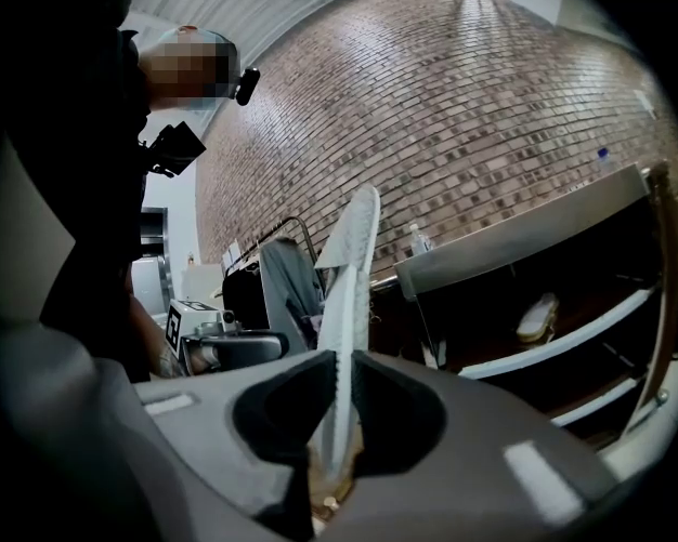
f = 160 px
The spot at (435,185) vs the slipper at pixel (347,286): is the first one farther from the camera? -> Yep.
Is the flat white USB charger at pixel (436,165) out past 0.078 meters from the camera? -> Not found.
